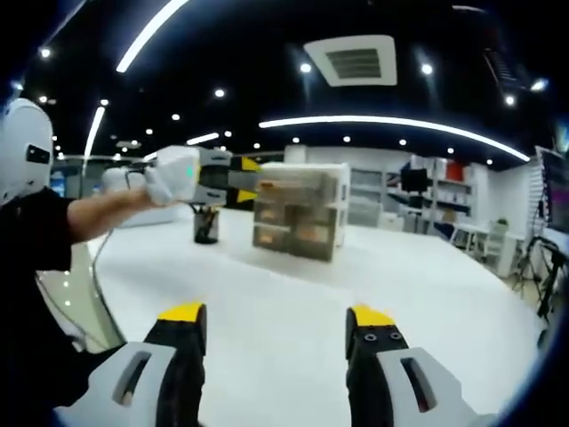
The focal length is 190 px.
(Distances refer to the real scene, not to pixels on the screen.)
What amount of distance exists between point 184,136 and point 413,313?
634.8 cm

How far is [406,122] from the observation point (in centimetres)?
265.1

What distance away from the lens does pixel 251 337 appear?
7.23 inches

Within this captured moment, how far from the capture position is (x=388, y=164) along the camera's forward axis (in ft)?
14.842

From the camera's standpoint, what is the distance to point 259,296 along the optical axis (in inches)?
10.99

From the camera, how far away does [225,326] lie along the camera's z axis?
19.7 centimetres

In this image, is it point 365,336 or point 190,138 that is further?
point 190,138

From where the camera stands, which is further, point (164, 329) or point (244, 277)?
point (244, 277)

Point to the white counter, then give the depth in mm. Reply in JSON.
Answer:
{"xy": [293, 310], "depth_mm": 245}

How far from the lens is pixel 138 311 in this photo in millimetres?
180

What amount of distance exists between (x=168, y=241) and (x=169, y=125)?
5240 millimetres

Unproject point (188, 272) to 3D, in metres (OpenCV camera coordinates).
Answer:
(-0.180, 0.104, 0.332)

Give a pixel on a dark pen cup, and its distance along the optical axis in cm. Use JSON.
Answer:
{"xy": [207, 224], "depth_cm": 53.2}

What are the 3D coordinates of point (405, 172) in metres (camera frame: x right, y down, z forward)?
(2.096, -0.794, 2.550)

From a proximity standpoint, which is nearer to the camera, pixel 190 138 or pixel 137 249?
pixel 137 249

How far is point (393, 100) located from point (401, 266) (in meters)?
3.426

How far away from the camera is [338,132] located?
4638 millimetres

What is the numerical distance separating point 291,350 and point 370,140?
547.2 cm

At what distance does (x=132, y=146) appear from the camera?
176.38 inches
